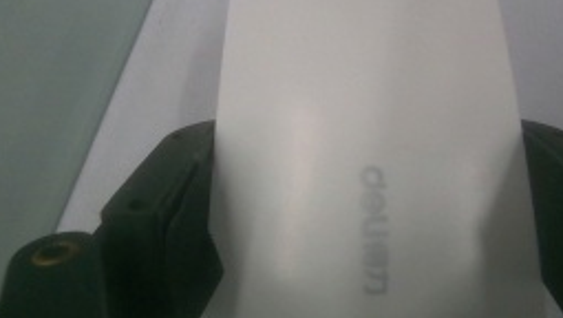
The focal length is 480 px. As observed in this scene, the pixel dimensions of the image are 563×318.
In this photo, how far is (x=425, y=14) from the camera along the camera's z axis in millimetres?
85

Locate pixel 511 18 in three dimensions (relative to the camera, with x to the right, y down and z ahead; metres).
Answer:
(0.066, -0.040, 0.130)

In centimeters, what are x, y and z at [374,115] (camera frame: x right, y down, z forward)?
(1.6, -0.7, 8.2)

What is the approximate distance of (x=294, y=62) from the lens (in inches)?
3.34

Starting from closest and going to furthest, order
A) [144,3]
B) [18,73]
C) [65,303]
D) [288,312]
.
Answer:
[65,303] → [288,312] → [18,73] → [144,3]

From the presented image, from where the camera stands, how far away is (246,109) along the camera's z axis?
0.08 meters

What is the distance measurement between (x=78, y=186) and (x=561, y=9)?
14.4 cm

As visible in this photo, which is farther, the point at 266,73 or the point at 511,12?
the point at 511,12

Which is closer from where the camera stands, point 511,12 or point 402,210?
point 402,210

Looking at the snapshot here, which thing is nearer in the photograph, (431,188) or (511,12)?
(431,188)

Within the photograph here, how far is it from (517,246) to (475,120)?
22 mm

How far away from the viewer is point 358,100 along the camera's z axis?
8.2 cm

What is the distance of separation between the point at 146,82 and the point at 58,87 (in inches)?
0.93

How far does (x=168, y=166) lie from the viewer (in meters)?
0.08

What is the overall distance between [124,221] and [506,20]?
117mm

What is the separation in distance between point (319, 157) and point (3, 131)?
3.18 inches

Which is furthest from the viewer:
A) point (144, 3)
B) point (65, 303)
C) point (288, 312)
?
point (144, 3)

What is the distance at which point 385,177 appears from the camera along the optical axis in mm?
80

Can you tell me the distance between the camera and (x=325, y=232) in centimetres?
7.9

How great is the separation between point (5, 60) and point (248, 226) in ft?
0.25

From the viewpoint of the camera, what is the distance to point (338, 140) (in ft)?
0.27

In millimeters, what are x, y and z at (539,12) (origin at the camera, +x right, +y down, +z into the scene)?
(74, -42, 129)

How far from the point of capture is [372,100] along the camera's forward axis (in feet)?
0.27
